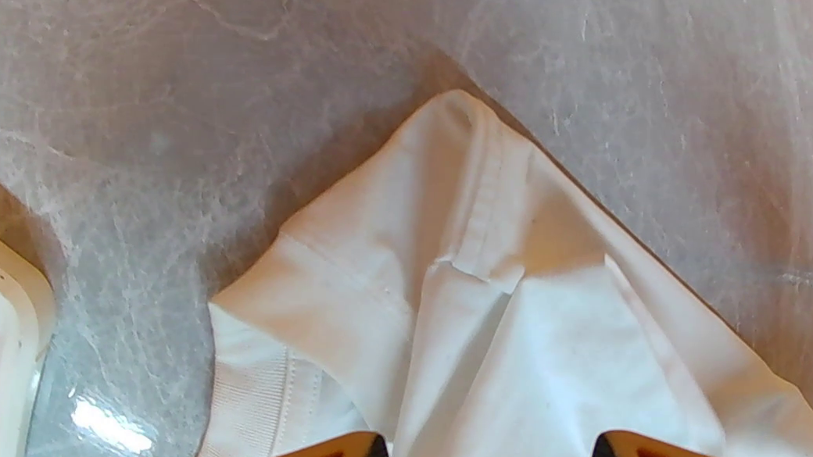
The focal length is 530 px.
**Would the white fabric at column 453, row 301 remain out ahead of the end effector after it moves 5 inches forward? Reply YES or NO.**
NO

